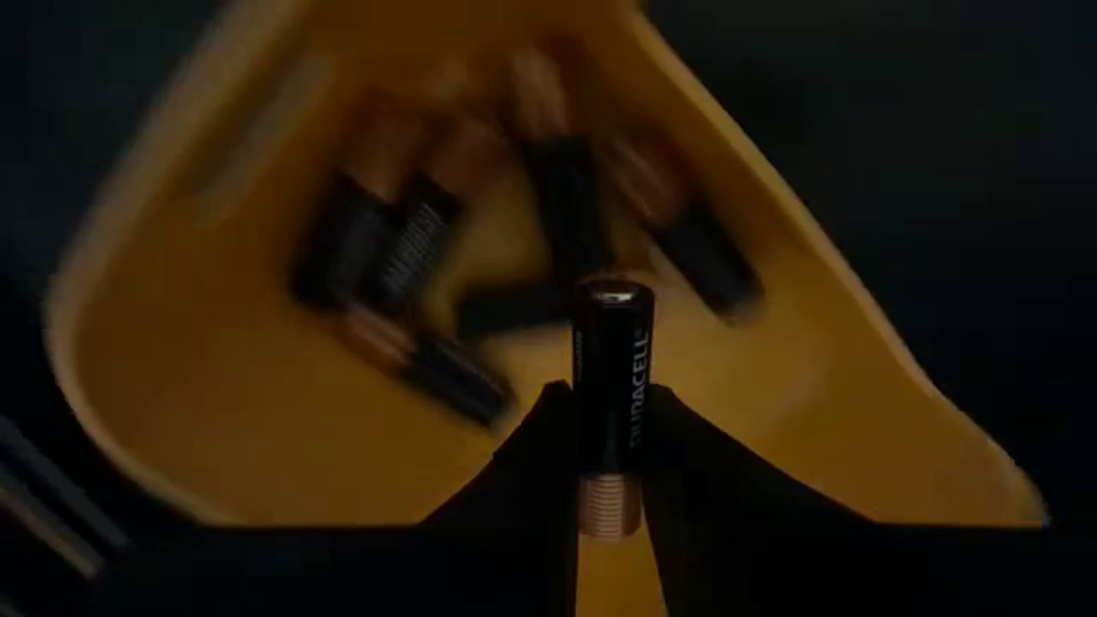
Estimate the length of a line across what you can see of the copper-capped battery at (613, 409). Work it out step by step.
Actual size ≈ 1.0 cm
Opposite edges: (580, 409), (645, 409)
Apparent size = 645 - 580 = 65 px
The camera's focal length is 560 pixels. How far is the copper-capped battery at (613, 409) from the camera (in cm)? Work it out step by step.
Depth = focal length × actual size / apparent size = 560 × 1.0 / 65 = 8.6 cm
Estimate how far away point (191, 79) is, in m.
0.115
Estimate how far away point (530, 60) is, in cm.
10.8
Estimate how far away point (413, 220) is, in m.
0.116
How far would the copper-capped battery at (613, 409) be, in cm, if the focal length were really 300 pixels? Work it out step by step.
Depth = focal length × actual size / apparent size = 300 × 1.0 / 65 = 4.6 cm
